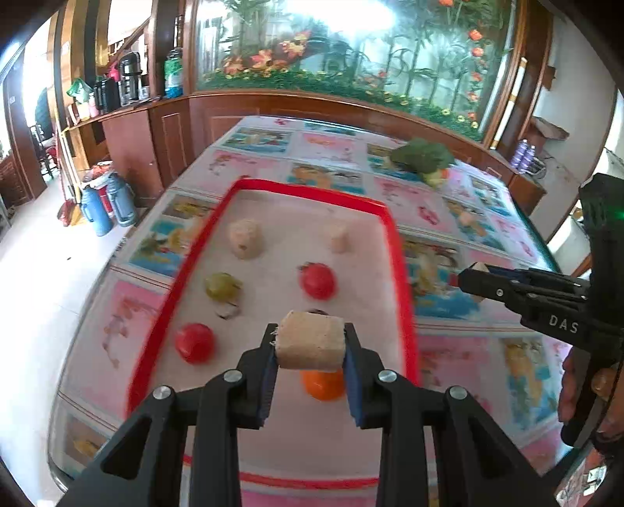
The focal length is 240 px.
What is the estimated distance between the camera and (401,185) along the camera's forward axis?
1.277 feet

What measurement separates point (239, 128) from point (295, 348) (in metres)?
0.524

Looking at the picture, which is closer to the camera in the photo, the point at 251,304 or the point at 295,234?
the point at 251,304

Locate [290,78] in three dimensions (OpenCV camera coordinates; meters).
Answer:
(-0.093, -0.966, 0.939)

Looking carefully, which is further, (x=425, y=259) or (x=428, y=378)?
(x=425, y=259)

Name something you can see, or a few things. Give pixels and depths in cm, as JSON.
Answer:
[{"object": "green fruit", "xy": [221, 287], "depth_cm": 18.9}, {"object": "beige chunk", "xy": [310, 344], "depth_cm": 9.8}, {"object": "red-rimmed tray", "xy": [167, 312], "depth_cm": 16.7}]

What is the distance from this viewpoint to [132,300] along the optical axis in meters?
0.181

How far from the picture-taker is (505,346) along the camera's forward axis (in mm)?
204

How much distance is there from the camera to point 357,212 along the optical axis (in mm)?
296

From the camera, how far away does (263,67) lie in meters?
0.885

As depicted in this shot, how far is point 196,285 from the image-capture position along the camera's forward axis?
202 mm

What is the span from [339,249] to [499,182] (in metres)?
0.628

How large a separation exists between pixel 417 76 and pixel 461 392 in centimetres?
146.4

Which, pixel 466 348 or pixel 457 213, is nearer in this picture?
pixel 466 348

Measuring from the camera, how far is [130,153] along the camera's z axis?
3.359 ft

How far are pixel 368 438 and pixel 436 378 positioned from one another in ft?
0.280

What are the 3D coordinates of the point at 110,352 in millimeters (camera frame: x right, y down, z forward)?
(-173, 73, 145)

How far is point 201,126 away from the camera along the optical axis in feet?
3.576
